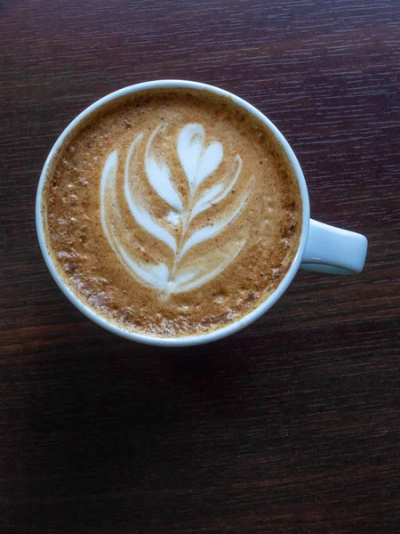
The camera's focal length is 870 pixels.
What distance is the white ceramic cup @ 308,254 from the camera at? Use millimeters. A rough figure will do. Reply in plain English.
Looking through the camera, the white ceramic cup @ 308,254 is about 322 millimetres away.
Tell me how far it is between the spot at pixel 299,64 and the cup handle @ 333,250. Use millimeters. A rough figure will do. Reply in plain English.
The actual distance between the spot at pixel 299,64 and the cup handle @ 333,250 is close to 96 millimetres.
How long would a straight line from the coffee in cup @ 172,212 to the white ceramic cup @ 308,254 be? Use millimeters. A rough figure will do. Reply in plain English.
A straight line from the coffee in cup @ 172,212 to the white ceramic cup @ 308,254 would be 53 millimetres long.
